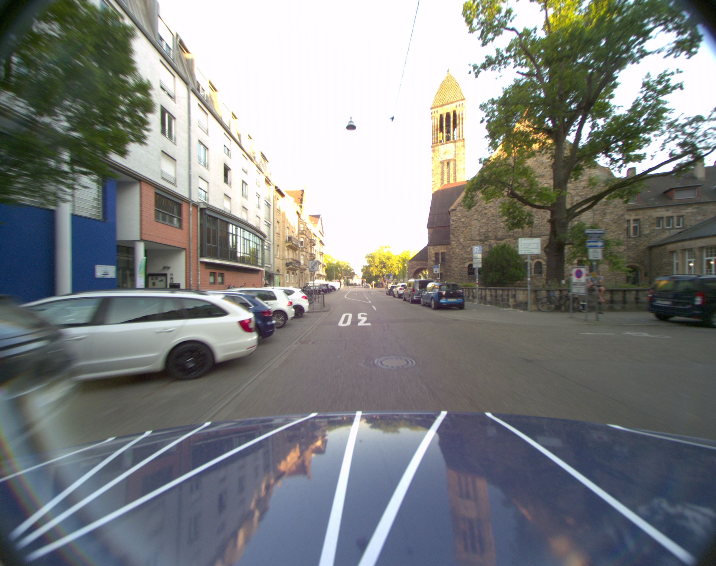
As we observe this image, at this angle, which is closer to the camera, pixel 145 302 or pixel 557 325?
pixel 145 302

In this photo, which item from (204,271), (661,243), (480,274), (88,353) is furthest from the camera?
(480,274)

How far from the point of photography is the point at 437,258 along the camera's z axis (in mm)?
34619

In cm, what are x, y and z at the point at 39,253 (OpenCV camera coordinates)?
(-1293, -130, 1015)

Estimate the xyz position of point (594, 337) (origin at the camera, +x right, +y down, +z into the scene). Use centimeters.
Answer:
(700, 152, 748)

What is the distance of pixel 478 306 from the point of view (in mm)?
15763

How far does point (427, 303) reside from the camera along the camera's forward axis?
15530 millimetres

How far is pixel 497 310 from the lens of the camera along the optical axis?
44.8ft

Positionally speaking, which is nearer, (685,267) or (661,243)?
(685,267)

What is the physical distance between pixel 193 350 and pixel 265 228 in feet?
102

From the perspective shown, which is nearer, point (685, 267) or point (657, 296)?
point (657, 296)

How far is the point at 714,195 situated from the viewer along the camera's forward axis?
2425 cm

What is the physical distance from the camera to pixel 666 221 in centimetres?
2857

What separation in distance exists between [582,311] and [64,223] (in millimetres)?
23150

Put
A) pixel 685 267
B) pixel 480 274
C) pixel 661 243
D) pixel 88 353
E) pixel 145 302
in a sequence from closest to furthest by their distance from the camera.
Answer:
pixel 88 353
pixel 145 302
pixel 685 267
pixel 661 243
pixel 480 274

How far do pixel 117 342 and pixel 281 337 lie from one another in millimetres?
4861

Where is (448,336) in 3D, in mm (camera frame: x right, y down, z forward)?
(2704, 1532, 7605)

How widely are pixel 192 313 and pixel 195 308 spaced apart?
107 mm

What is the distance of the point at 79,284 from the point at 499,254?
31965mm

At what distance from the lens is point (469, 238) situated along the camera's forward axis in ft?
100

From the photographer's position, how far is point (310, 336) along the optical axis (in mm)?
8602

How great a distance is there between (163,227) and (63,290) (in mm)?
6306

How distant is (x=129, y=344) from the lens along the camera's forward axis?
12.1 ft
